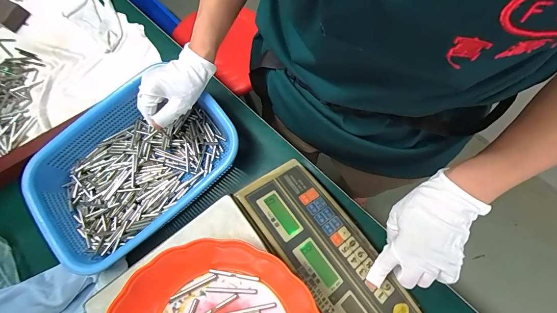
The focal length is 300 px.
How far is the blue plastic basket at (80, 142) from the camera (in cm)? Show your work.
Opposite edges: (41, 233), (213, 97)
Real size ≈ 32.0 cm
Apparent size = √((213 - 41)² + (233 - 97)²) = 219 px
Depth = focal length · real size / apparent size = 300 · 32.0 / 219 = 43.8 cm
